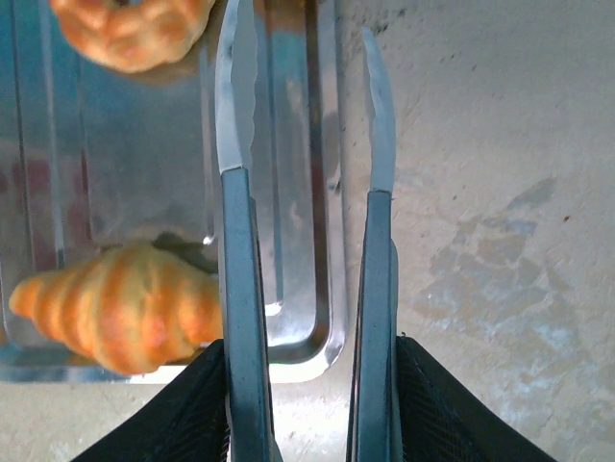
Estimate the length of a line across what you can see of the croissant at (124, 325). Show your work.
True size: about 7.4 cm
Edges: (100, 254), (141, 373)
Apparent size = sqrt((141 - 100)^2 + (373 - 254)^2) = 126 px
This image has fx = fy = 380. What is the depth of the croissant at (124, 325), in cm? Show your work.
Depth = focal length * true size / apparent size = 380 * 7.4 / 126 = 22.3 cm
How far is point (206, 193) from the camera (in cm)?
24.9
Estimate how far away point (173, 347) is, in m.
0.22
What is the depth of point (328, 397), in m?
0.25
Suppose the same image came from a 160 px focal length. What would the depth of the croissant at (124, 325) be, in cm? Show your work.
Depth = focal length * true size / apparent size = 160 * 7.4 / 126 = 9.4 cm
